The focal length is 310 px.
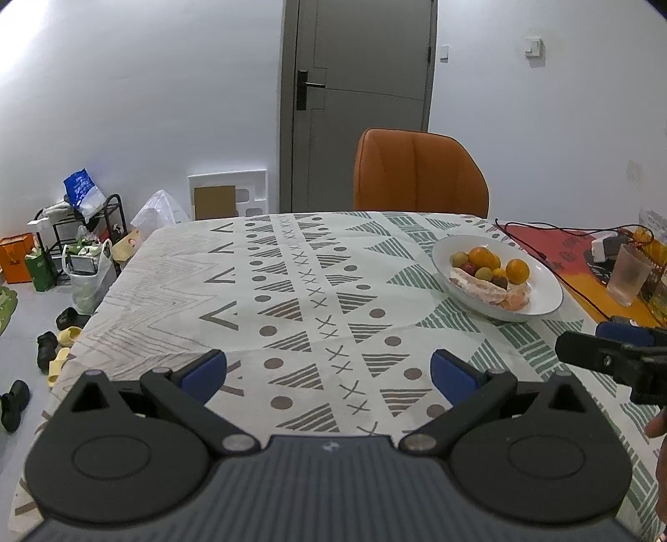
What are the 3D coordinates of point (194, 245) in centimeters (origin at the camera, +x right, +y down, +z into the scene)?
(-22.1, -5.4, 47.3)

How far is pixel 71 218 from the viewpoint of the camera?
1350 mm

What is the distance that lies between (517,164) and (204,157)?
1.56 m

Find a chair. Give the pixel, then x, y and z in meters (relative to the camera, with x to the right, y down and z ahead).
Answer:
[419, 175], at (0.272, -0.313, 0.883)

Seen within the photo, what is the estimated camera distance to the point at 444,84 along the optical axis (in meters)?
1.41

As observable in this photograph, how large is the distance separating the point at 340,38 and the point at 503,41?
86.6 centimetres

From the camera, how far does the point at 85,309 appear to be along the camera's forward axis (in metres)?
1.31

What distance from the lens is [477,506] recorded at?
3.8cm

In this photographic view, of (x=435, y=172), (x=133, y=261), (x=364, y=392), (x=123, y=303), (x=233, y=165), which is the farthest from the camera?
(x=233, y=165)

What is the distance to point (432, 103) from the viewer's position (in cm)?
157.7

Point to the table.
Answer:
[292, 292]

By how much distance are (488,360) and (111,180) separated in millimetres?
1990

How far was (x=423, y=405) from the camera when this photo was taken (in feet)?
0.81

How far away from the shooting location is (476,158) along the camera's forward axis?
130.4cm

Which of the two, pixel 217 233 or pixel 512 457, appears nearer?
pixel 512 457

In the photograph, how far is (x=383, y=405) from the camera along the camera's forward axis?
0.813 ft

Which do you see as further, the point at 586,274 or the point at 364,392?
the point at 586,274

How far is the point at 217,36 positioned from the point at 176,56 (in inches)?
9.55

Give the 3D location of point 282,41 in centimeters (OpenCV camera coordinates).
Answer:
(-25.0, -125.3, 127.4)
